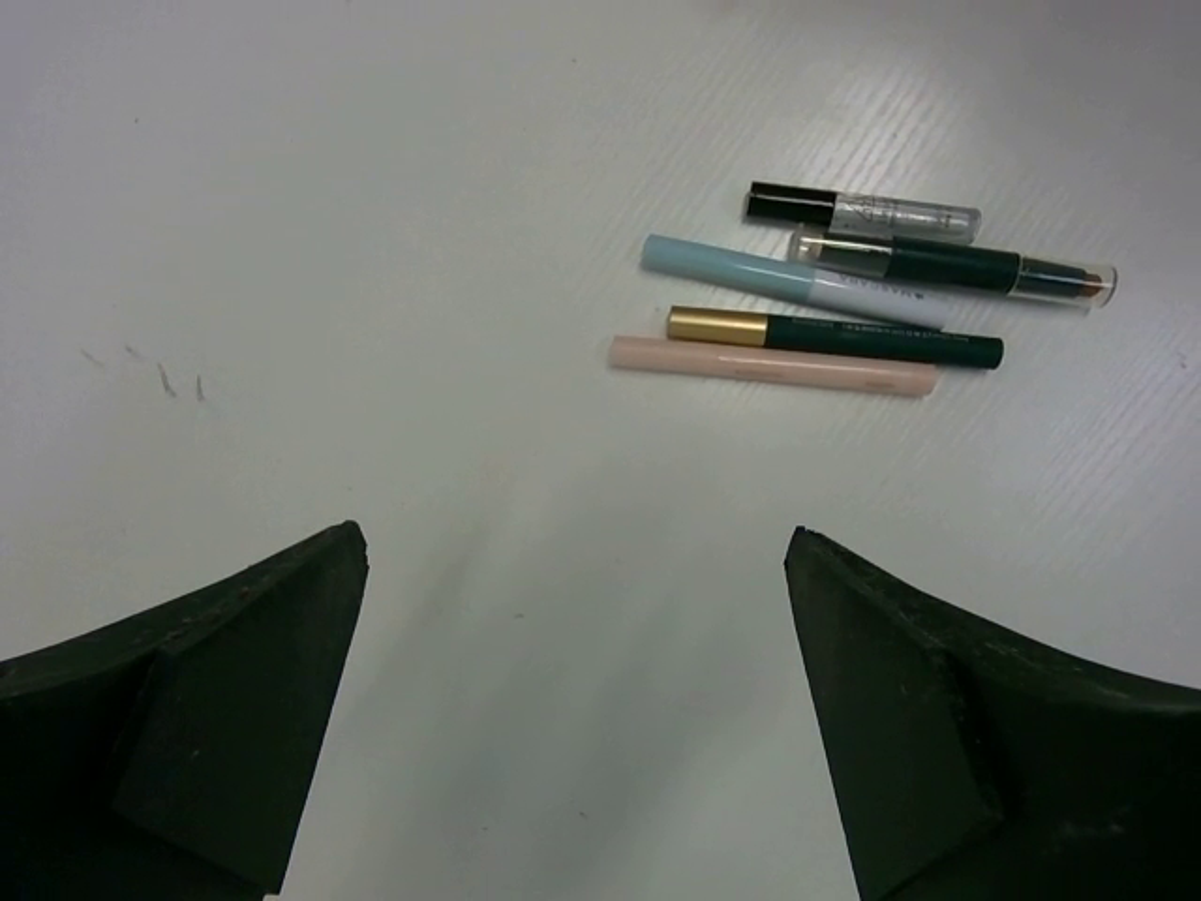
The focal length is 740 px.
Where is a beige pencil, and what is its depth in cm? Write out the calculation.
Location: (753, 365)
Edges: (611, 350), (934, 381)
Span in pixels = √((934 - 611)² + (381 - 350)²) = 324 px
Physical span ≈ 13.0 cm
Distance = focal length · physical span / span in pixels = 740 · 13.0 / 324 = 29.7 cm
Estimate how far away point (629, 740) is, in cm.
32.0
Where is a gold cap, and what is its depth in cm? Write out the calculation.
Location: (689, 323)
Edges: (669, 322), (766, 330)
Span in pixels = √((766 - 669)² + (330 - 322)²) = 97 px
Physical span ≈ 3.9 cm
Distance = focal length · physical span / span in pixels = 740 · 3.9 / 97 = 29.8 cm
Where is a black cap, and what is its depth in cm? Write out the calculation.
Location: (770, 201)
Edges: (748, 199), (834, 208)
Span in pixels = √((834 - 748)² + (208 - 199)²) = 86 px
Physical span ≈ 3.4 cm
Distance = focal length · physical span / span in pixels = 740 · 3.4 / 86 = 29.3 cm
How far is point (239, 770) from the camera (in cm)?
10.1
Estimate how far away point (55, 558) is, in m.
0.348
